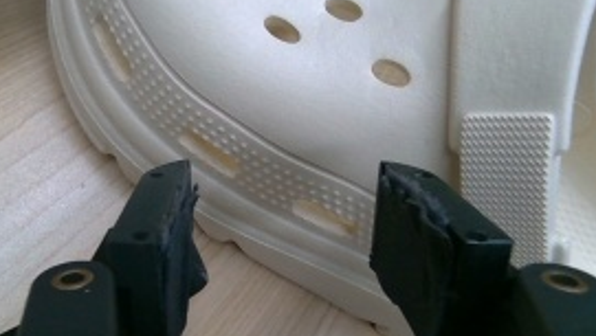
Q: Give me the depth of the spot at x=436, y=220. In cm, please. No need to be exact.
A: 8 cm
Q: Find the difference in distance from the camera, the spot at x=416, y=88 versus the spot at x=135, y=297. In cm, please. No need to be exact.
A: 6 cm
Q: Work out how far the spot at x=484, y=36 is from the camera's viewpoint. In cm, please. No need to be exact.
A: 13 cm
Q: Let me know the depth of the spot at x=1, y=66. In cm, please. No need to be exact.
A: 14 cm
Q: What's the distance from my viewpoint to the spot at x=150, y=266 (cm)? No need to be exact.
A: 7 cm
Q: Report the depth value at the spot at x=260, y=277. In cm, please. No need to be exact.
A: 16 cm
